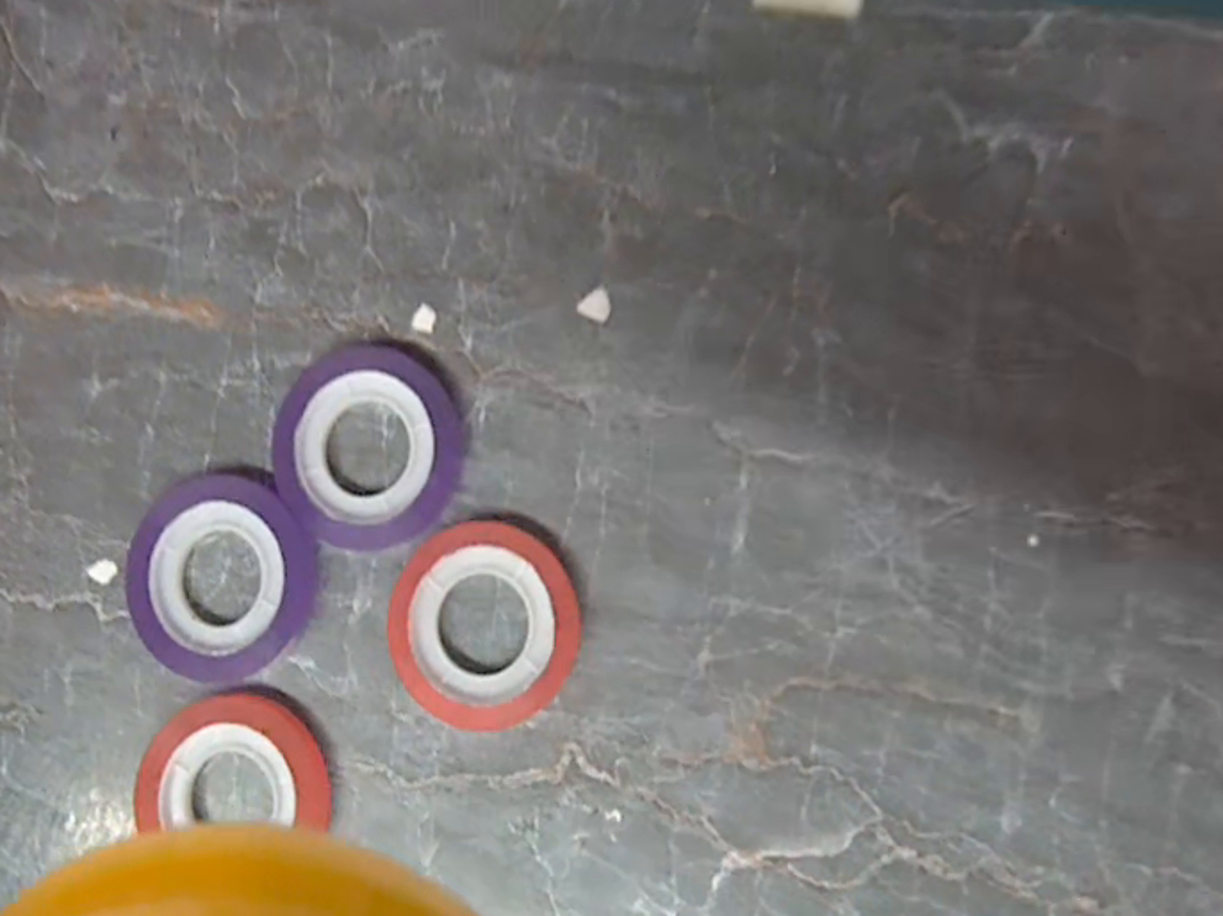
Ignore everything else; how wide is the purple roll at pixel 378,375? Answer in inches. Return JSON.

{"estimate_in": 2.1}

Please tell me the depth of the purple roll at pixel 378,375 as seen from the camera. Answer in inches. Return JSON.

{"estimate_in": 13.1}

